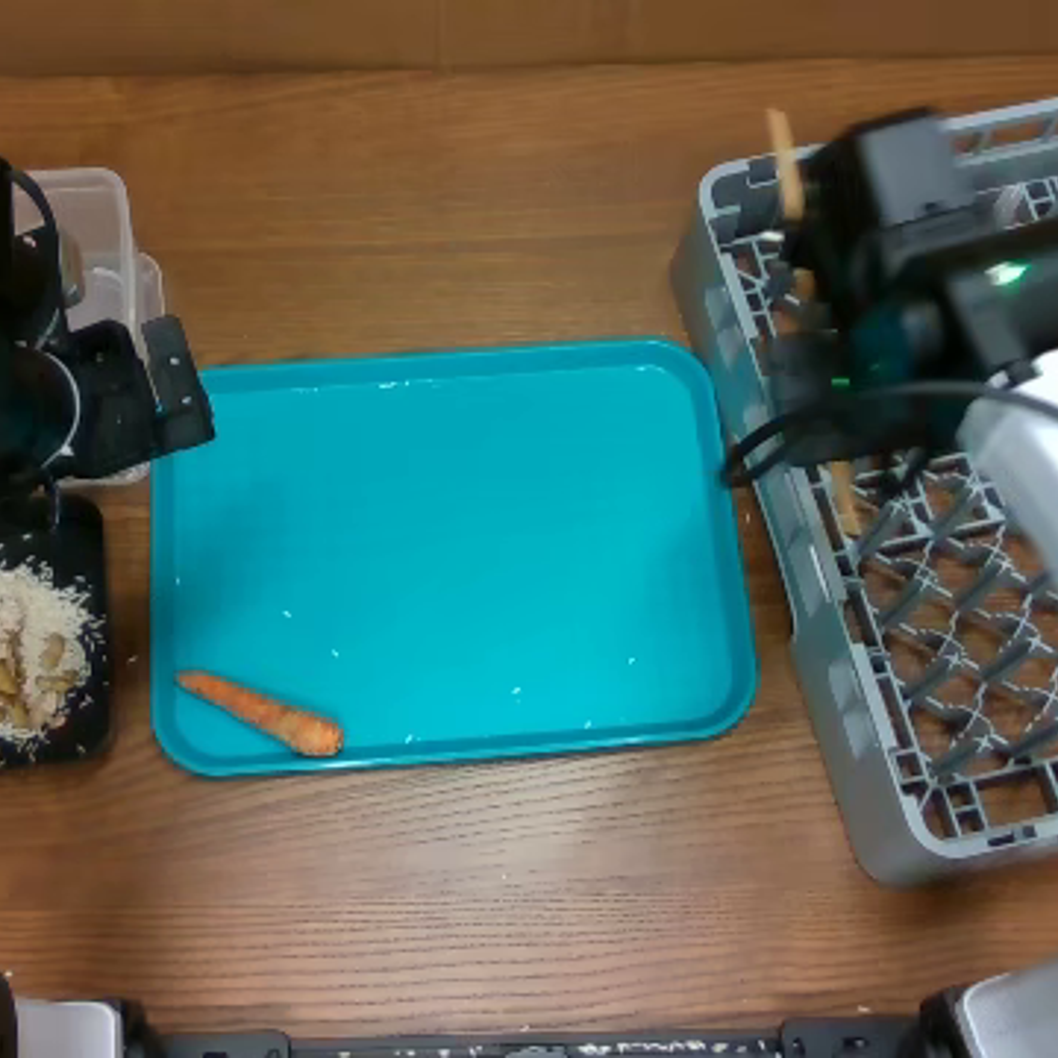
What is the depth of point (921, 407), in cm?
57.9
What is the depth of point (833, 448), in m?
0.675
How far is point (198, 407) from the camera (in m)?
0.659
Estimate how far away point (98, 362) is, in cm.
64.8
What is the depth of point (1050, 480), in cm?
48.0
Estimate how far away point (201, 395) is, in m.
0.662
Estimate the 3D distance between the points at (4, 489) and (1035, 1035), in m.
0.546
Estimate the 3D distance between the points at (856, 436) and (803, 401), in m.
0.031
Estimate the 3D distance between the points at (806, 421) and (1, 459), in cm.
38.9
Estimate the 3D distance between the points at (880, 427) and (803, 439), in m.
0.046
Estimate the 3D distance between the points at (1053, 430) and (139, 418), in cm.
40.1
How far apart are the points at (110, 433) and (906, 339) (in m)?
0.365
